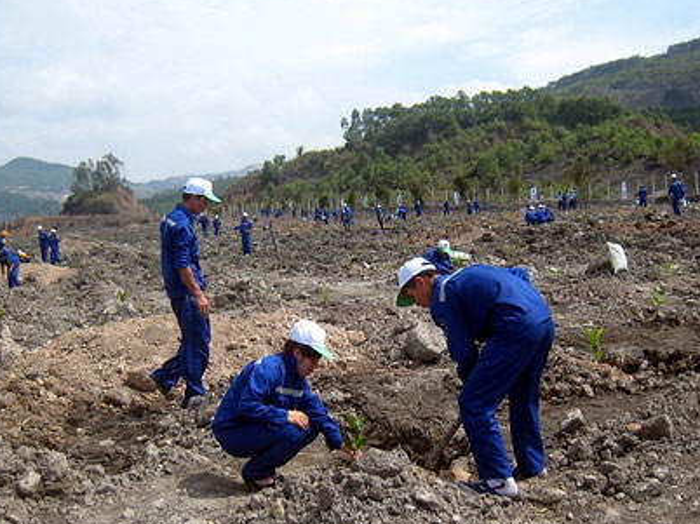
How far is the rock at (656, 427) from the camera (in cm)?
436.3
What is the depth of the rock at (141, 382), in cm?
672.3
